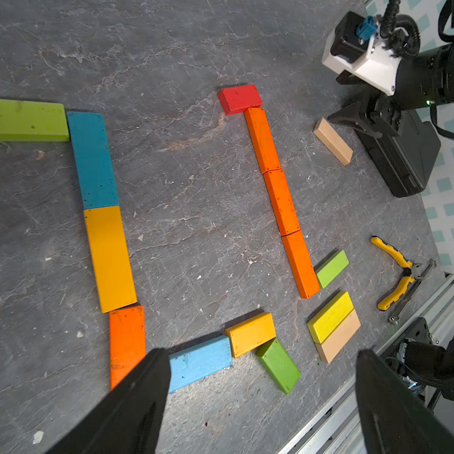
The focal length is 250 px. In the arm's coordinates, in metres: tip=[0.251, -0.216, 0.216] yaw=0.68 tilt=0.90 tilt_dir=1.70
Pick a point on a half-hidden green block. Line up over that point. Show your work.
Half-hidden green block: pixel (9, 120)
Spot straight below the gripper: (151, 318)
Gap right in the picture ≈ -0.132 m
Gap up in the picture ≈ 0.156 m
Picture right, in the arm's axes = (cos(yaw), sin(yaw)) = (cos(0.68), sin(0.68)) = (0.778, 0.629)
Picture up, in the arm's axes = (-sin(yaw), cos(yaw)) = (-0.629, 0.778)
Move = gap right × picture right + gap up × picture up = -0.132 × (0.778, 0.629) + 0.156 × (-0.629, 0.778) = (-0.201, 0.038) m
New position = tip + move = (0.251, -0.216) + (-0.201, 0.038) = (0.050, -0.178) m
Distance to move = √((-0.201)² + 0.038²) = 0.205 m
Lined up before the move (within 0.02 m)? 0.205 ≥ 0.02, so no
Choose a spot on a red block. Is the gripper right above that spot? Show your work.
Red block: pixel (238, 98)
Spot straight below the gripper: (151, 318)
Gap right in the picture ≈ 0.085 m
Gap up in the picture ≈ 0.270 m
Picture right, in the arm's axes = (cos(yaw), sin(yaw)) = (cos(0.68), sin(0.68)) = (0.778, 0.629)
Picture up, in the arm's axes = (-sin(yaw), cos(yaw)) = (-0.629, 0.778)
Move = gap right × picture right + gap up × picture up = 0.085 × (0.778, 0.629) + 0.270 × (-0.629, 0.778) = (-0.104, 0.264) m
New position = tip + move = (0.251, -0.216) + (-0.104, 0.264) = (0.147, 0.048) m
Distance to move = √((-0.104)² + 0.264²) = 0.284 m
Lined up (within 0.02 m)? 0.284 ≥ 0.02, so no
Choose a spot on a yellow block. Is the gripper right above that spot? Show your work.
Yellow block: pixel (104, 227)
Spot straight below the gripper: (151, 318)
Gap right in the picture ≈ -0.053 m
Gap up in the picture ≈ 0.080 m
Picture right, in the arm's axes = (cos(yaw), sin(yaw)) = (cos(0.68), sin(0.68)) = (0.778, 0.629)
Picture up, in the arm's axes = (-sin(yaw), cos(yaw)) = (-0.629, 0.778)
Move = gap right × picture right + gap up × picture up = -0.053 × (0.778, 0.629) + 0.080 × (-0.629, 0.778) = (-0.092, 0.029) m
New position = tip + move = (0.251, -0.216) + (-0.092, 0.029) = (0.159, -0.187) m
Distance to move = √((-0.092)² + 0.029²) = 0.096 m
Lined up (within 0.02 m)? 0.096 ≥ 0.02, so no
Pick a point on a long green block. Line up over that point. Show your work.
Long green block: pixel (329, 270)
Spot straight below the gripper: (151, 318)
Gap right in the picture ≈ 0.254 m
Gap up in the picture ≈ 0.055 m
Picture right, in the arm's axes = (cos(yaw), sin(yaw)) = (cos(0.68), sin(0.68)) = (0.778, 0.629)
Picture up, in the arm's axes = (-sin(yaw), cos(yaw)) = (-0.629, 0.778)
Move = gap right × picture right + gap up × picture up = 0.254 × (0.778, 0.629) + 0.055 × (-0.629, 0.778) = (0.163, 0.203) m
New position = tip + move = (0.251, -0.216) + (0.163, 0.203) = (0.414, -0.013) m
Distance to move = √(0.163² + 0.203²) = 0.260 m
Lined up before the move (within 0.02 m)? 0.260 ≥ 0.02, so no
